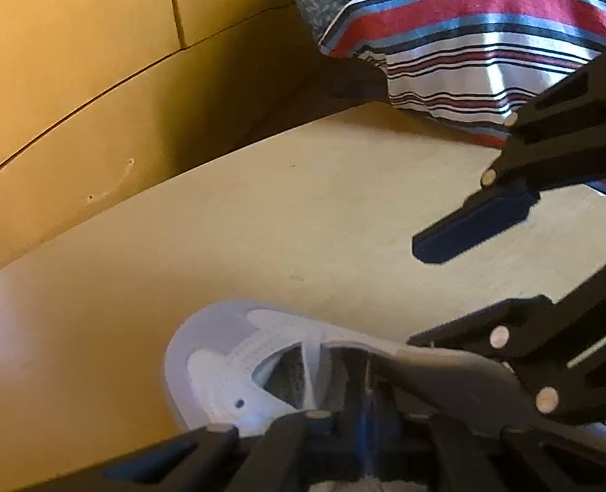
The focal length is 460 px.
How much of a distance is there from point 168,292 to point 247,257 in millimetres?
66

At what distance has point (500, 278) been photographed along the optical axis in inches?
11.61

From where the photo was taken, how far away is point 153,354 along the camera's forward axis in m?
0.281

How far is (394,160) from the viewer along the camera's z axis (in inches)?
17.63

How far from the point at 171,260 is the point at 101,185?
337 millimetres

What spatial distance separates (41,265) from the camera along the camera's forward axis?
0.384 metres

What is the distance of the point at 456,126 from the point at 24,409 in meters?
0.485

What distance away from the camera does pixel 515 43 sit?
37.9 centimetres

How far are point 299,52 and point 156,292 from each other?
40.05 inches

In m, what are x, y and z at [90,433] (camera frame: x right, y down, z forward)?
(-0.131, 0.107, 0.236)

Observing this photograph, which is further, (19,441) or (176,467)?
(19,441)

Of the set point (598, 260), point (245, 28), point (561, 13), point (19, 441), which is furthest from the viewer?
point (245, 28)

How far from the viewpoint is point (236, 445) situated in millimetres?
88

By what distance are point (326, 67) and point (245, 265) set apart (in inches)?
42.43

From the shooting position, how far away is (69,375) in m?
0.274

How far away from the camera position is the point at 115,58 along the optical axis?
59.6 centimetres

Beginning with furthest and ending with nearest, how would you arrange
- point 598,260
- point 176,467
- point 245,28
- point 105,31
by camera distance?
point 245,28 → point 105,31 → point 598,260 → point 176,467

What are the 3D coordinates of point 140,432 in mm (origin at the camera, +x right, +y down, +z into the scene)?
(-96, 103, 234)

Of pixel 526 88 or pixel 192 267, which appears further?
pixel 526 88

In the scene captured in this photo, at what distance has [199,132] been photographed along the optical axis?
83.6 cm

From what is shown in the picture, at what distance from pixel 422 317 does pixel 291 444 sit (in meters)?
0.209

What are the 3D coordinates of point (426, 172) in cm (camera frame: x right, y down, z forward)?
(11.6, -7.1, 42.1)

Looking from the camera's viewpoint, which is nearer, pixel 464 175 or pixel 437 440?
pixel 437 440
